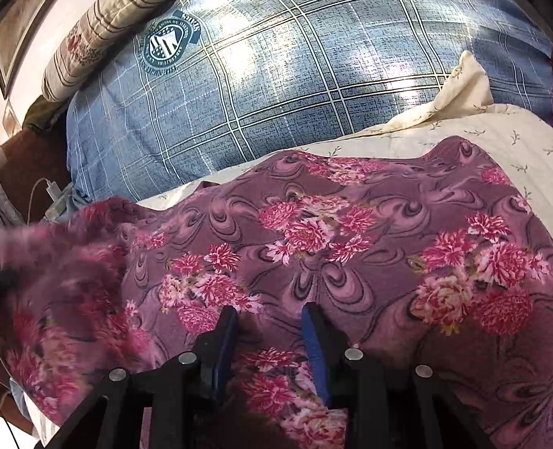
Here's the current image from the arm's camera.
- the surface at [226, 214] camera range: 6.3 in
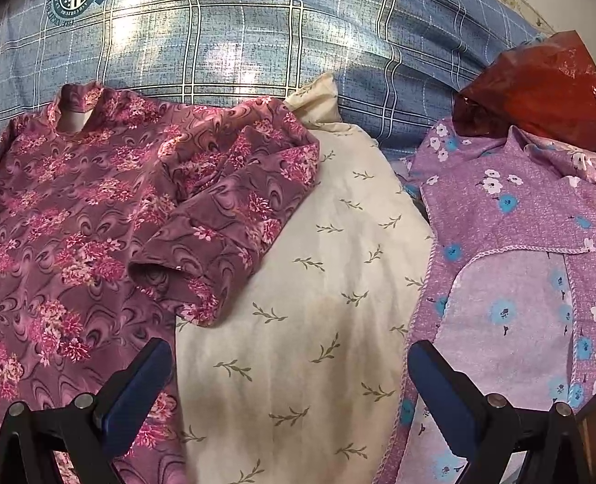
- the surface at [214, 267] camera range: 6.9 in
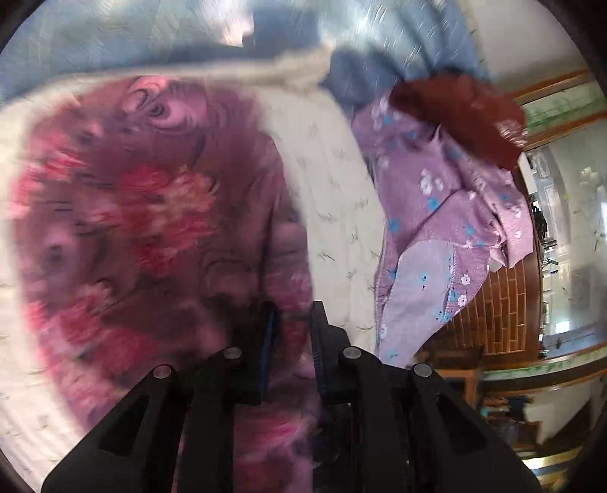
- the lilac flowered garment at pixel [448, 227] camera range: 12.6 in
